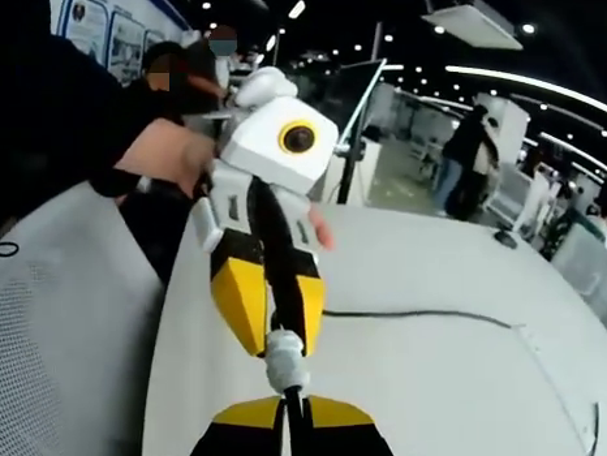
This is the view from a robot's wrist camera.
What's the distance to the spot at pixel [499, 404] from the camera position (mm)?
238 mm, roughly.

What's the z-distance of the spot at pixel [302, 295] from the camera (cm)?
Approximately 15.7 cm.

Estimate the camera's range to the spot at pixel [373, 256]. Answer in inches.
The depth is 19.8 in.

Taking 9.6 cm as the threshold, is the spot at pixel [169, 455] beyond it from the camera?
Yep.

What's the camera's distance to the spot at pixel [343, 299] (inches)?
Roughly 15.0 in.

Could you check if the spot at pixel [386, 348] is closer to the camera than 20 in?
Yep.

